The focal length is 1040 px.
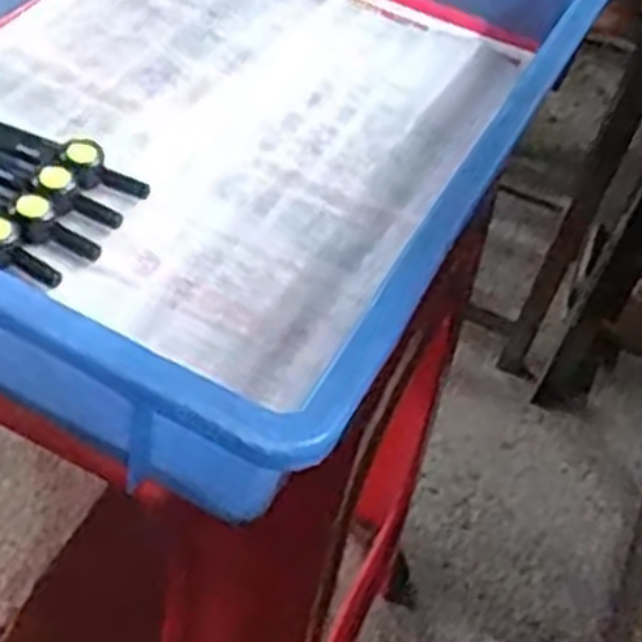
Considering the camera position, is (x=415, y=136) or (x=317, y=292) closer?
(x=317, y=292)

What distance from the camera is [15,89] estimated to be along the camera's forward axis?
507mm

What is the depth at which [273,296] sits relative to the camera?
1.445ft

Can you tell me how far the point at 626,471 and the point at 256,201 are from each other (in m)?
0.676

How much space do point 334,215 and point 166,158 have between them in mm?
85

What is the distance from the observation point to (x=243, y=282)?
440 millimetres

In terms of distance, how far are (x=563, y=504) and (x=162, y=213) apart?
659 mm

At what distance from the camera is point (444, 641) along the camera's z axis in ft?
2.919

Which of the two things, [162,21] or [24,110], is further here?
[162,21]

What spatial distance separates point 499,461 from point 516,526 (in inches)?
2.79

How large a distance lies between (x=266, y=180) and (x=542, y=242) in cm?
82.0

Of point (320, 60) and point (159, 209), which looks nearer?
point (159, 209)

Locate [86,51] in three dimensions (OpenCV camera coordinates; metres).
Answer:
(-0.125, -0.144, 0.546)

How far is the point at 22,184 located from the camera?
44.5 centimetres

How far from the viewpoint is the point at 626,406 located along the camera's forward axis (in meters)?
1.084

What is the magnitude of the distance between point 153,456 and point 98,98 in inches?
9.36

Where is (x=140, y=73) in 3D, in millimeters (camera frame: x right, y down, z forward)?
(-95, -130, 539)

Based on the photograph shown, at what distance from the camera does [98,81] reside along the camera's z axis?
0.525m

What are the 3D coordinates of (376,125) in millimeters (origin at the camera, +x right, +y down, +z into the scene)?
(29, -102, 540)

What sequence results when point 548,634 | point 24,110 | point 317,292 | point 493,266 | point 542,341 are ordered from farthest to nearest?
1. point 493,266
2. point 542,341
3. point 548,634
4. point 24,110
5. point 317,292

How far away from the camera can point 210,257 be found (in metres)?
0.448

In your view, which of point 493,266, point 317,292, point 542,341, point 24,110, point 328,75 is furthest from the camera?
point 493,266

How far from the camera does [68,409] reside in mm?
354
